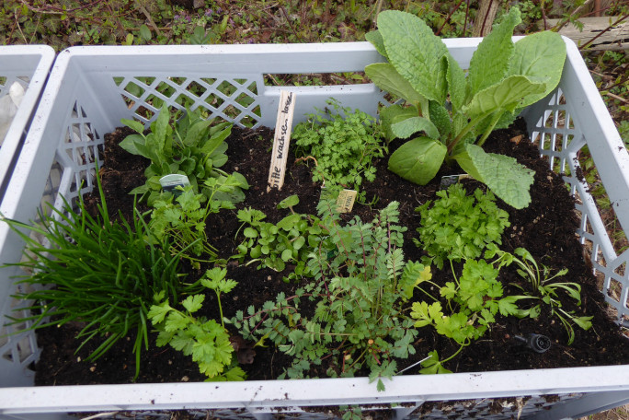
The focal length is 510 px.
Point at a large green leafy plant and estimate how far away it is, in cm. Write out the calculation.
Pixel: (461, 98)
Opposite edges: (365, 72), (518, 112)
Size in pixels = √((518 − 365)² + (112 − 72)²) = 158 px
Real size ≈ 17.8 cm
Depth = focal length × real size ÷ size in pixels = 510 × 17.8 ÷ 158 = 57.5 cm
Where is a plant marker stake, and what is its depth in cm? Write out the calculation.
Pixel: (281, 140)
Opposite edges: (275, 188), (288, 91)
Size in pixels = √((288 − 275)² + (188 − 91)²) = 98 px
Real size ≈ 11.6 cm
Depth = focal length × real size ÷ size in pixels = 510 × 11.6 ÷ 98 = 60.4 cm
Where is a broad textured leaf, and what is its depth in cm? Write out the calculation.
Pixel: (415, 52)
Opposite edges: (388, 10), (444, 100)
Size in pixels = √((444 − 388)² + (100 − 10)²) = 106 px
Real size ≈ 11.9 cm
Depth = focal length × real size ÷ size in pixels = 510 × 11.9 ÷ 106 = 57.3 cm
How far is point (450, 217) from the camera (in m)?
0.558
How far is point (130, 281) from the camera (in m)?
0.511
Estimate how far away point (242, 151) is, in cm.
66.5
